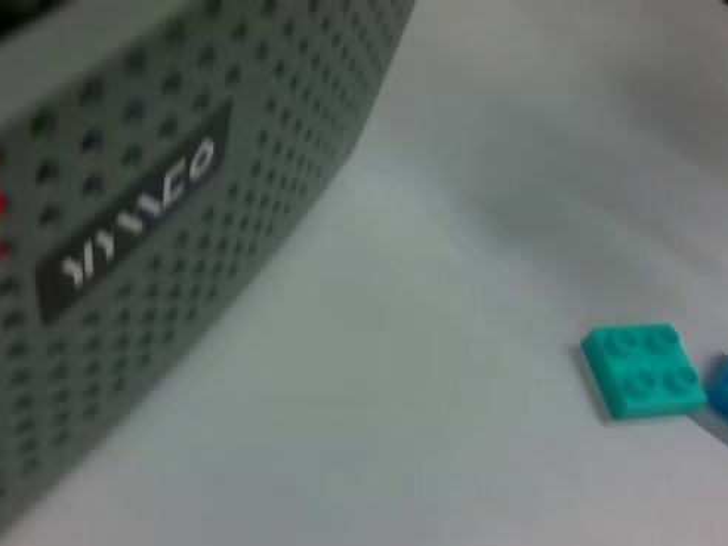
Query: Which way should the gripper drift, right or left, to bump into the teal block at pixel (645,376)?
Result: Right.
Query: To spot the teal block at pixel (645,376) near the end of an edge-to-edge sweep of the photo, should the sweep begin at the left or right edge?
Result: Left.
